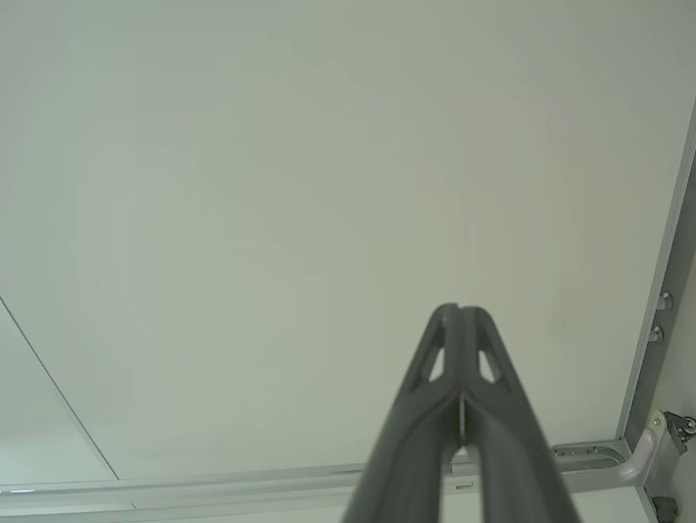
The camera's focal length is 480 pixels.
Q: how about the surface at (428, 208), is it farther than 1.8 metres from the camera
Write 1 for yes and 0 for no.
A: 0
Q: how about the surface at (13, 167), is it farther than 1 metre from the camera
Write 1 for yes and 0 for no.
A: 0
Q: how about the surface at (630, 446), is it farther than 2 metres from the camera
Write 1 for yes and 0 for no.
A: 0
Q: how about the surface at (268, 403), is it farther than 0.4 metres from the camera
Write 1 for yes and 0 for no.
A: 1
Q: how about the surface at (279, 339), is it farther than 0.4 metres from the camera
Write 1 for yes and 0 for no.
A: 1
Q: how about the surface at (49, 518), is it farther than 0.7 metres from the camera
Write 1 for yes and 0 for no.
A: 1
